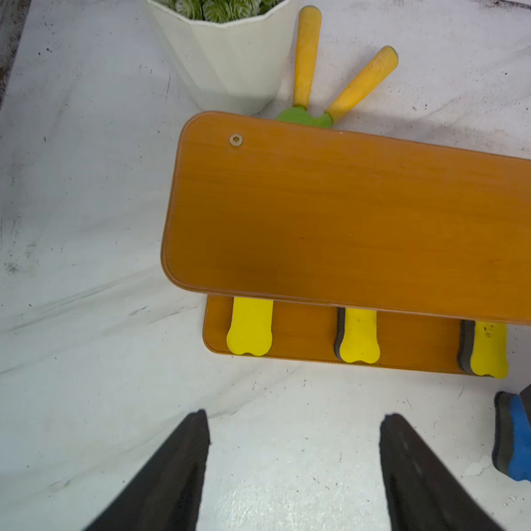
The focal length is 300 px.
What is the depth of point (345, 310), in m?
0.272
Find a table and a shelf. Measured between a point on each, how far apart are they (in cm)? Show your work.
Table: at (64, 275), depth ≈ 28.1 cm
Shelf: at (409, 220), depth ≈ 17.1 cm
Difference across the image ≈ 28.6 cm
Depth difference = 28.1 − 17.1 = 11.0 cm
Total distance = √(difference across the image² + depth difference²) = √(28.6² + 11.0²) = 30.6 cm
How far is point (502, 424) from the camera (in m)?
0.288
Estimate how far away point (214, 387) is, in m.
0.276
